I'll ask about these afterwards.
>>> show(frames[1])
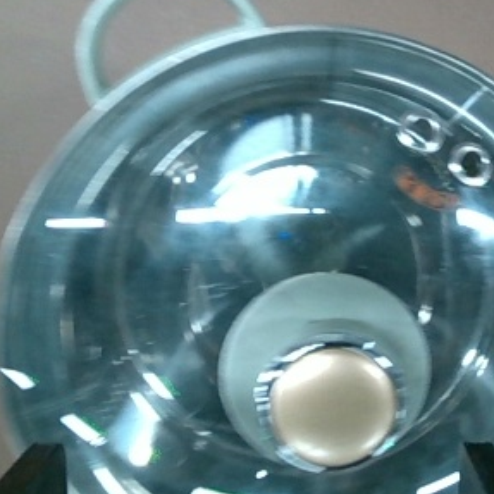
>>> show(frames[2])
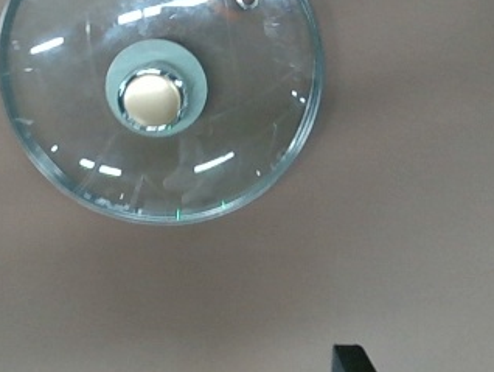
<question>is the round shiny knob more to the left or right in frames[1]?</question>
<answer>right</answer>
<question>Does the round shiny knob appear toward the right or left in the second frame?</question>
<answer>left</answer>
